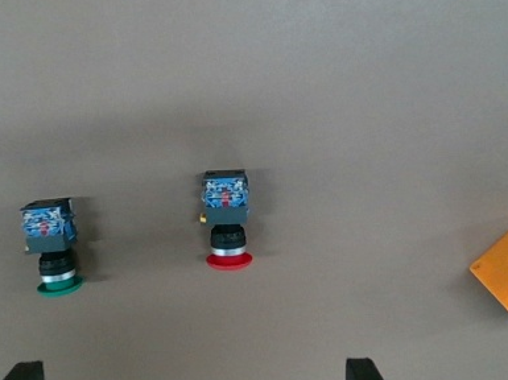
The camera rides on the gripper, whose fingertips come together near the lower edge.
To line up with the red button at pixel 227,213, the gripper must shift right.
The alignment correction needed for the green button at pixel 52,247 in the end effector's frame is 0.132 m left and 0.022 m down.
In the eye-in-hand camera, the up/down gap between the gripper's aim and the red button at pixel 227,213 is 0.008 m up.
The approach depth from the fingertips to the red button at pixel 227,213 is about 0.241 m.
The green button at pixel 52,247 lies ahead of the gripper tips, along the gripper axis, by 0.253 m.
